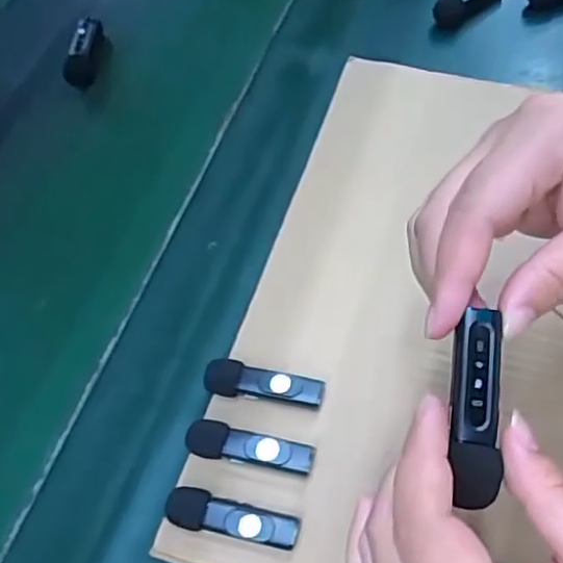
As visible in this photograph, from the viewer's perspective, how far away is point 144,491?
334 millimetres

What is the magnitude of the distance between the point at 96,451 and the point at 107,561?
60 mm

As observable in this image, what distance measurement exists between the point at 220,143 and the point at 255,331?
149mm

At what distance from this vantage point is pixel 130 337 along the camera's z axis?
0.392m

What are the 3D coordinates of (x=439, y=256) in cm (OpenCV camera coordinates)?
(5.4, -0.8, 20.3)

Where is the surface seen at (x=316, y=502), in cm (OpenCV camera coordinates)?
(2.0, 11.3, 31.4)

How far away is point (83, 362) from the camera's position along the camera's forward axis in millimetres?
575

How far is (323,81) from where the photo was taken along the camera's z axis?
1.525ft

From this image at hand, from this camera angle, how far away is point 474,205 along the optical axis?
7.69 inches

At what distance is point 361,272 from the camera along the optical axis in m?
0.393

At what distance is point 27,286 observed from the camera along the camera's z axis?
578 mm

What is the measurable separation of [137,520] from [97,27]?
0.377 meters

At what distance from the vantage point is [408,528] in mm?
168

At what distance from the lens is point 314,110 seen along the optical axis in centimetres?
45.1

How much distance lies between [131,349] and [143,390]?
0.030m

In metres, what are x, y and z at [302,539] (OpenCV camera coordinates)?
(0.012, 0.128, 0.306)

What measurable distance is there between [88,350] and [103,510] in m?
0.261
